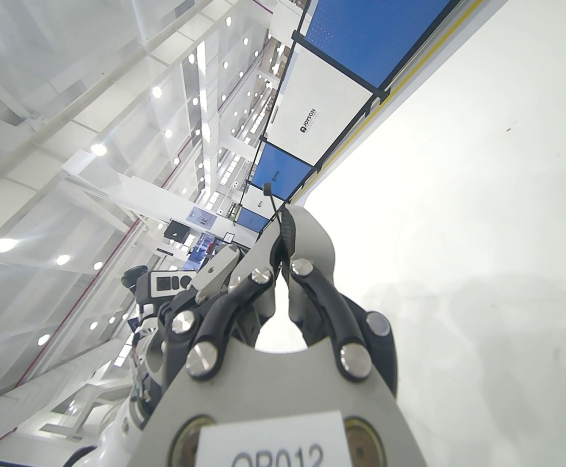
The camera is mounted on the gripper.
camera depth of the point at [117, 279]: 211in.
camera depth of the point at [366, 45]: 69in.
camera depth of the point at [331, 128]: 99in.
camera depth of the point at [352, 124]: 95in.
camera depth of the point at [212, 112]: 224in.
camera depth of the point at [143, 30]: 155in.
